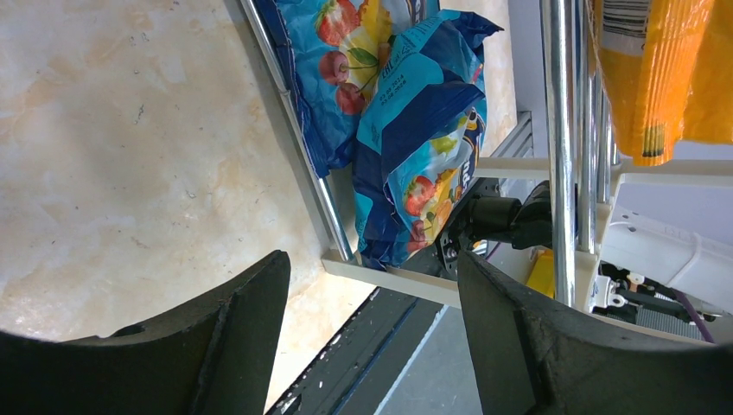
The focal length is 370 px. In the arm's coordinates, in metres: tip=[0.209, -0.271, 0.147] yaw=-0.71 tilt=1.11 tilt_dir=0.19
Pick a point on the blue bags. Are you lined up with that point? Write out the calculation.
Blue bags: at (415, 148)
Spot straight below the gripper: (202, 225)
Gap right in the image ≈ 0.057 m
Gap up in the image ≈ 0.047 m
Image right, in the arm's axes = (cos(yaw), sin(yaw)) = (cos(-0.71), sin(-0.71)) = (0.758, -0.652)
Image up, in the arm's axes = (-sin(yaw), cos(yaw)) = (0.652, 0.758)
Move = gap right · image right + gap up · image up = 0.057 · (0.758, -0.652) + 0.047 · (0.652, 0.758) = (0.074, -0.002) m
New position = tip + move = (0.209, -0.271) + (0.074, -0.002) = (0.283, -0.273) m
Distance to move = √(0.074² + (-0.002)²) = 0.074 m
Lined up (within 0.02 m)? 0.074 ≥ 0.02, so no
